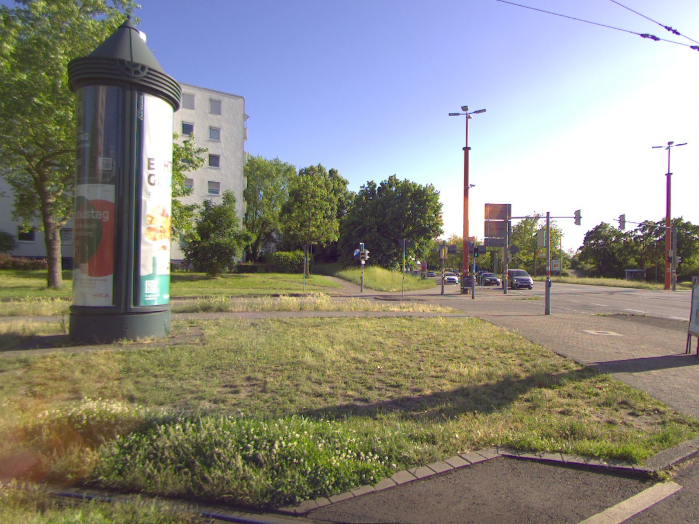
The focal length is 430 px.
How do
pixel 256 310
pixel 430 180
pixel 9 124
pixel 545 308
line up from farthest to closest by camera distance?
1. pixel 430 180
2. pixel 9 124
3. pixel 545 308
4. pixel 256 310

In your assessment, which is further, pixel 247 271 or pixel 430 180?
pixel 430 180

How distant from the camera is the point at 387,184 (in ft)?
192

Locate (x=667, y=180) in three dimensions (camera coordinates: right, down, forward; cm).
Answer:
(2876, -712, 3729)

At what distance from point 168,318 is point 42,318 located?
2.27m

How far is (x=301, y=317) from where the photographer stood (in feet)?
33.2

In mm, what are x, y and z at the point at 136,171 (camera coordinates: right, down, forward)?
(-3471, -1420, 7248)

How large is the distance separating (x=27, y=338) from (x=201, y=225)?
91.6 feet

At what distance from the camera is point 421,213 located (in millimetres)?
52560

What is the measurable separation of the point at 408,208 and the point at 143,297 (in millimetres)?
47108

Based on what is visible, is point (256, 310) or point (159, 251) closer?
point (159, 251)

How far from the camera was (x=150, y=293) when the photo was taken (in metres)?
7.48

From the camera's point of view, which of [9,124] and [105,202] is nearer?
[105,202]

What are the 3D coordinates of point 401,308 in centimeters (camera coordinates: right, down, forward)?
(148, 127, 1205)

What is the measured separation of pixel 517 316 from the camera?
11.7m

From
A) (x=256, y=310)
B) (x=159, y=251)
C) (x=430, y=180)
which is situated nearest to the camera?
(x=159, y=251)

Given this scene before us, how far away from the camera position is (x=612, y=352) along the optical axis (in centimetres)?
690

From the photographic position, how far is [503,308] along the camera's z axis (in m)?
14.2

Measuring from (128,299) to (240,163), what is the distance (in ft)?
139

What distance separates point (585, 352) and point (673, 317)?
849 centimetres

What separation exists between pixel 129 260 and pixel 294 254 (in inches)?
1510

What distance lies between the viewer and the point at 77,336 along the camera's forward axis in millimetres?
6825

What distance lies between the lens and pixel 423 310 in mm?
12324
